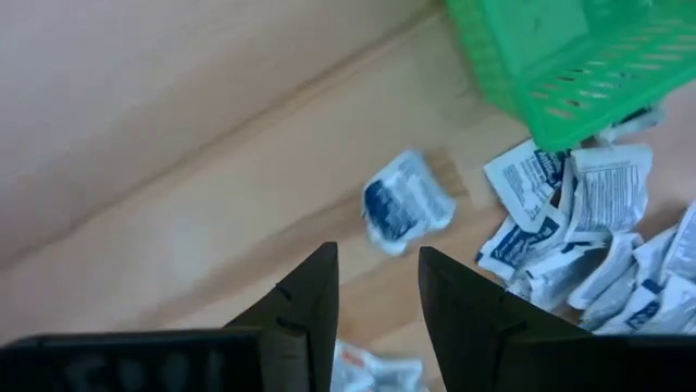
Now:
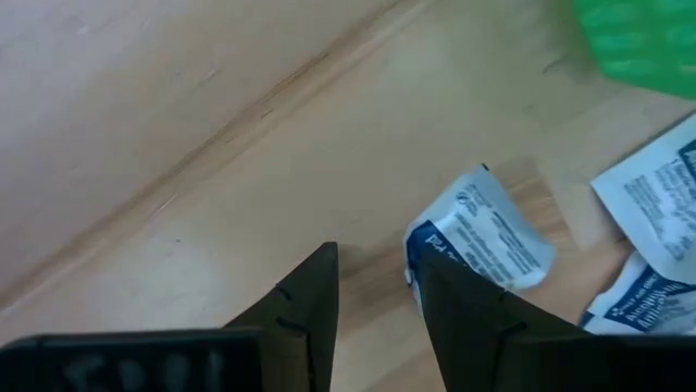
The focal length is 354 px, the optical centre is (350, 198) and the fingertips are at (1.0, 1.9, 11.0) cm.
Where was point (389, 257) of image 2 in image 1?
[352, 201]
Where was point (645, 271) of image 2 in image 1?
[515, 227]
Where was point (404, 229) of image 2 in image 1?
[362, 184]
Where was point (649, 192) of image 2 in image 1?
[516, 175]
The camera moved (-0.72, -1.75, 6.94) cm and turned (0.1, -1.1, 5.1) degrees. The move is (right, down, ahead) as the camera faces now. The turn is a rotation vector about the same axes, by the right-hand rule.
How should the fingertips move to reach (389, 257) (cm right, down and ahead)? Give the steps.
Match in image 1: (352, 201)
Lens distortion: small
Without the rotation = (352, 201) rotated by (-0.1, 1.1, -5.1) degrees = (359, 201)
Parallax in y = 201 - 257 = -56 px
Pixels from centre = 201 - 198 = 3 px
Depth = (focal length * move down - pixels from centre * move ahead) / parallax = (354 * (-1.75) - 3 * 6.94) / (-56) = (-619.5 - 20.82) / (-56) = -640.32 / (-56) = 11.4 cm
Right of the camera = (x - centre x) * depth / focal length = (389 - 350) * 11.4 / 354 = 1.3 cm
Down from the camera = (y - centre y) * depth / focal length = (257 - 198) * 11.4 / 354 = 1.9 cm
Offset = (right, down, depth) - fingertips = (1.3, 1.9, 11.4) - (1.0, 1.9, 11.0) = (0.3, 0.0, 0.4) cm
If I closed now, would that point be between the fingertips? yes
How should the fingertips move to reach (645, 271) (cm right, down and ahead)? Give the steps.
Match in image 1: (515, 227)
Lens distortion: small
Without the rotation = (515, 227) rotated by (-0.1, 1.1, -5.1) degrees = (525, 213)
Parallax in x = 525 - 645 = -120 px
Pixels from centre = 525 - 350 = 175 px
Depth = (focal length * move right - pixels from centre * move ahead) / parallax = (354 * (-0.72) - 175 * 6.94) / (-120) = (-254.88 - 1214.5) / (-120) = -1469.38 / (-120) = 12.2 cm
Right of the camera = (x - centre x) * depth / focal length = (645 - 350) * 12.2 / 354 = 10.2 cm
Down from the camera = (y - centre y) * depth / focal length = (271 - 198) * 12.2 / 354 = 2.5 cm
Offset = (right, down, depth) - fingertips = (10.2, 2.5, 12.2) - (1.0, 1.9, 11.0) = (9.2, 0.6, 1.2) cm
If I closed now, would that point be between the fingertips? no
